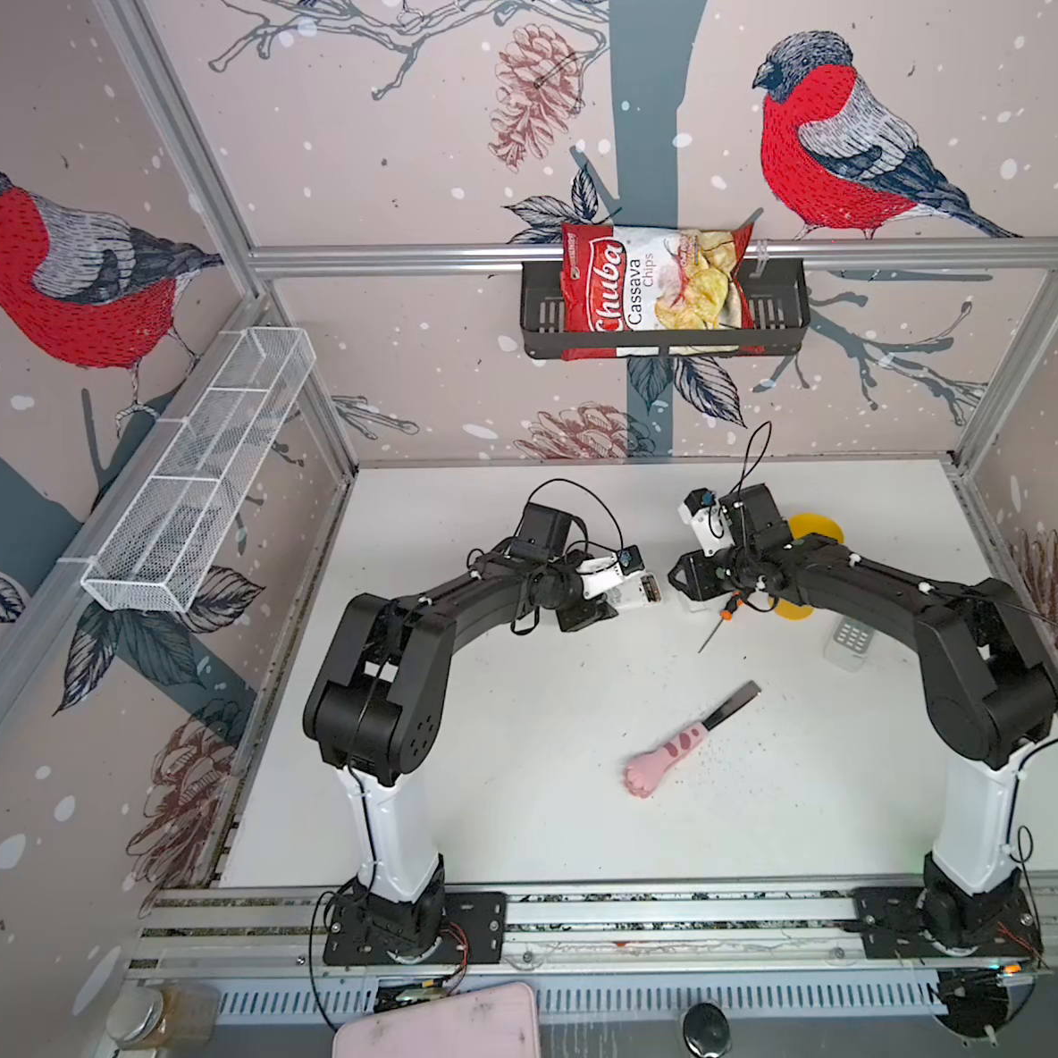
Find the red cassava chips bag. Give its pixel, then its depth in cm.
(625, 289), 88.8 cm
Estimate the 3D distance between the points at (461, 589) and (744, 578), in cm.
36.7
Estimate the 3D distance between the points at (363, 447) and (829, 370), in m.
0.880
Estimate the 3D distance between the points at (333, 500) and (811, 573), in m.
0.949
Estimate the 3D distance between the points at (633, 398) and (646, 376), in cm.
5.4
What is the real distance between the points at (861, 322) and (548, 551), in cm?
65.3
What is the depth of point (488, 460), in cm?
127.4
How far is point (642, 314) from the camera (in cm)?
89.4
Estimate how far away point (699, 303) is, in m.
0.894
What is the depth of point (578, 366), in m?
1.133
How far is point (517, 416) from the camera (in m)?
1.211
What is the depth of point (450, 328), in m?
1.073
